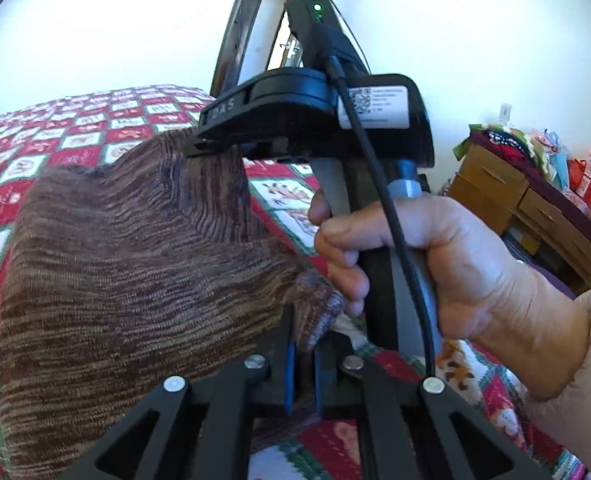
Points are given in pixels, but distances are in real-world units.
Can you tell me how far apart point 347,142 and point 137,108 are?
71.2 centimetres

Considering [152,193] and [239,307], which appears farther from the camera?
[152,193]

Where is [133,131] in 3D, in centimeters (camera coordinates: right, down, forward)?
(-32.7, -21.9, 41.5)

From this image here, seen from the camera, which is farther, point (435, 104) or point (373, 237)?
point (435, 104)

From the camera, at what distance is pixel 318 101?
0.097 meters

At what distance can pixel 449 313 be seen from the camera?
11.1cm

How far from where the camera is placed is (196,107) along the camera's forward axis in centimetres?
62.3

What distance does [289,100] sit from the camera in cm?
9.4

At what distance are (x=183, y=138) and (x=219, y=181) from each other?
6.3cm

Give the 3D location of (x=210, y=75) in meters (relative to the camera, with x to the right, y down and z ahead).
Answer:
(-0.751, -1.436, 1.853)

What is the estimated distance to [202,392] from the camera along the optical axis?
63 mm

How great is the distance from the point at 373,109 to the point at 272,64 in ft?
14.755

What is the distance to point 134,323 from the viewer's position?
0.113 m

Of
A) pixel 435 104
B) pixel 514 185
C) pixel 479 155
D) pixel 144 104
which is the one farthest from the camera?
pixel 435 104

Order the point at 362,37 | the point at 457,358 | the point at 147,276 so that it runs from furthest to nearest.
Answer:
the point at 362,37, the point at 457,358, the point at 147,276

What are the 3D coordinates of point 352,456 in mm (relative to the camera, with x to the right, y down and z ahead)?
(32, 126, 109)

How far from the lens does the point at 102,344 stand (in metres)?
0.095

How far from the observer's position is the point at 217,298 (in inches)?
5.75

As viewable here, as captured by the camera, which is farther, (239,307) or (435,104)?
(435,104)

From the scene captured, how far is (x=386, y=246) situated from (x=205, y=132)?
0.114 meters

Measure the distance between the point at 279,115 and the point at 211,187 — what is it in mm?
117

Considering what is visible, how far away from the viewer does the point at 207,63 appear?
1761mm

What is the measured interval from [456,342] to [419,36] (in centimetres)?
211.4
